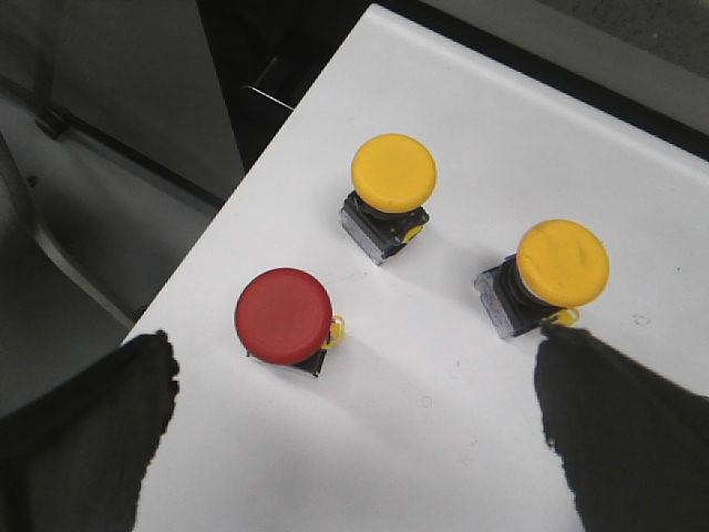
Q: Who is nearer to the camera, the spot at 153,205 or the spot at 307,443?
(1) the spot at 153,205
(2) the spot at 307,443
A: (2)
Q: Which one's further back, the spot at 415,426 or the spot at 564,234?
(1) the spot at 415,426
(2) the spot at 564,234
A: (1)
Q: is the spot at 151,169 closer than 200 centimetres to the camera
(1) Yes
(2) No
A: (1)
